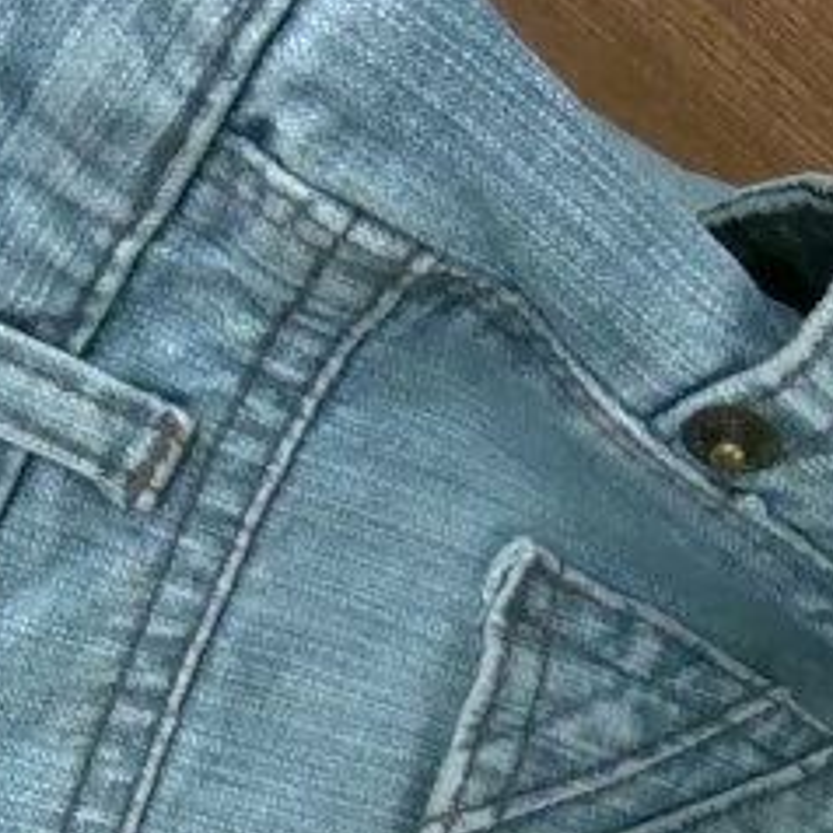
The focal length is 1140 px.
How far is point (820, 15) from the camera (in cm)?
20.8
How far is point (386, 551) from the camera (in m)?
0.165
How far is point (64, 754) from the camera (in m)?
0.152
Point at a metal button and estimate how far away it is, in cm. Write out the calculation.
Position in the image: (733, 435)
Endpoints: (691, 441), (778, 441)
Apparent size = 778 − 691 = 87 px
True size ≈ 1.0 cm
Depth = focal length × true size ÷ apparent size = 1140 × 1.0 ÷ 87 = 13.1 cm
